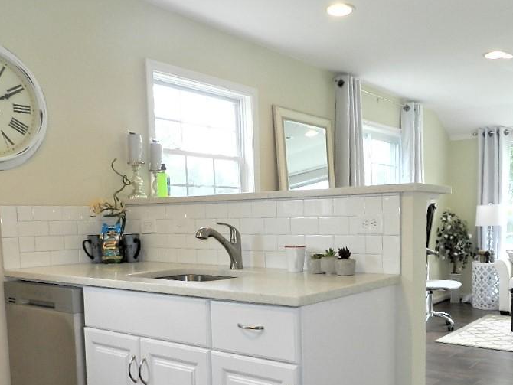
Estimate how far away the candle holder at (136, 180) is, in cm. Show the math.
Opposite edges: (136, 162), (137, 198)
Actual size ≈ 20.4 cm
Apparent size = √((137 − 136)² + (198 − 162)²) = 36 px
Focal length ≈ 490 px
Depth = focal length × actual size ÷ apparent size = 490 × 20.4 ÷ 36 = 277.7 cm
